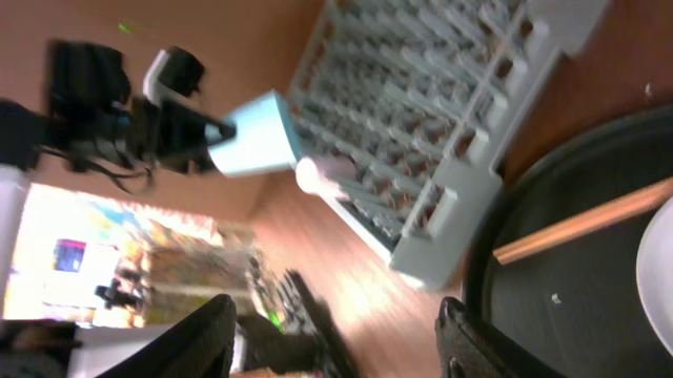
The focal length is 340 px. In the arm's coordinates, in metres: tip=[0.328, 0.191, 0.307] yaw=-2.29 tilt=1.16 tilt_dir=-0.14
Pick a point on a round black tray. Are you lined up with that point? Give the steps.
Round black tray: at (583, 329)
Spot straight below the gripper: (649, 339)
Error right in the image ~ -0.043 m
Error up in the image ~ 0.009 m
Image right, in the arm's axes = (cos(yaw), sin(yaw)) = (cos(-2.29), sin(-2.29)) = (-0.659, -0.752)
Image up, in the arm's axes = (-sin(yaw), cos(yaw)) = (0.752, -0.659)
Move = error right * image right + error up * image up = -0.043 * (-0.659, -0.752) + 0.009 * (0.752, -0.659) = (0.035, 0.026) m
Target = tip + move = (0.328, 0.191) + (0.035, 0.026) = (0.363, 0.217) m
Length of the move = sqrt(0.035**2 + 0.026**2) = 0.044 m
Lined up (within 0.02 m)? 0.044 >= 0.02, so no
